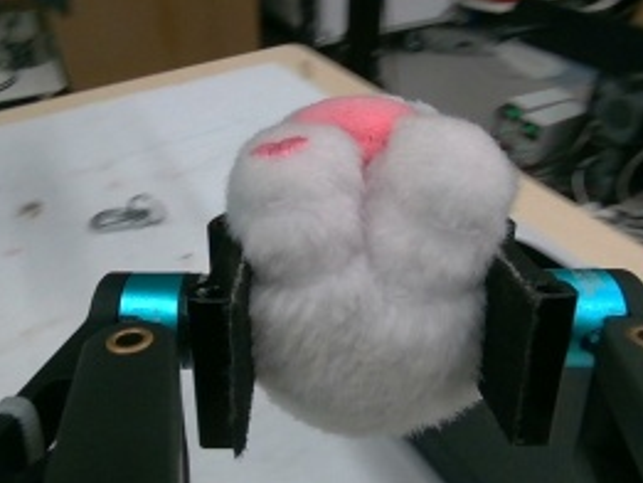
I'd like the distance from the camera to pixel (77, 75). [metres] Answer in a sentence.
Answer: The depth is 1.87 m.
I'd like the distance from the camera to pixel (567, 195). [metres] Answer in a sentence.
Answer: The depth is 1.58 m.
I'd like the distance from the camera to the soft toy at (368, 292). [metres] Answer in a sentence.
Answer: The depth is 0.08 m.
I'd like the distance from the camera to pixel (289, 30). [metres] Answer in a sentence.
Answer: The depth is 2.36 m.
